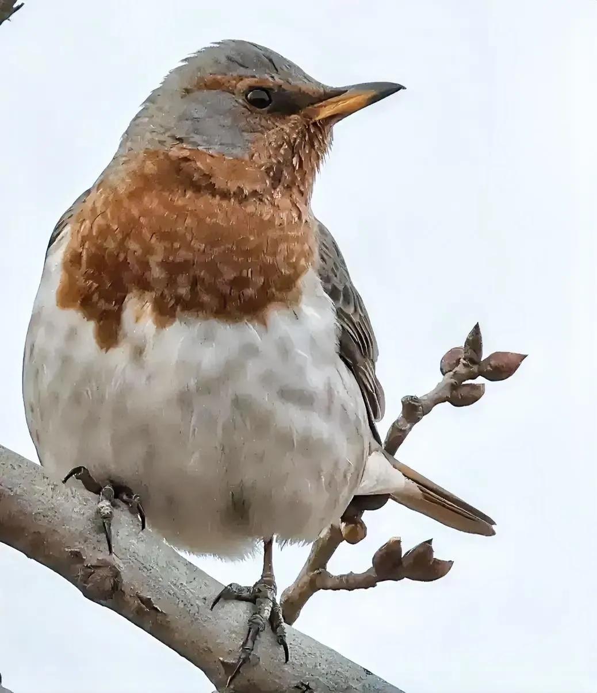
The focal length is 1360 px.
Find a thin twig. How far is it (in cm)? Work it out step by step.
Location: (395, 437)
Edges: (285, 620), (481, 331)
Apparent size = sqrt((481 - 285)**2 + (620 - 331)**2) = 349 px
Real size ~ 9.5 cm
Depth = focal length * real size / apparent size = 1360 * 9.5 / 349 = 37.0 cm
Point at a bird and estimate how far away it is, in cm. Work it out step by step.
Location: (217, 326)
Edges: (192, 54), (236, 675)
Apparent size = sqrt((236 - 192)**2 + (675 - 54)**2) = 623 px
Real size ~ 15.7 cm
Depth = focal length * real size / apparent size = 1360 * 15.7 / 623 = 34.3 cm
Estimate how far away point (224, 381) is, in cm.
32.9
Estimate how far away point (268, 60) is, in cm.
37.0
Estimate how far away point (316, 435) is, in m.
0.34
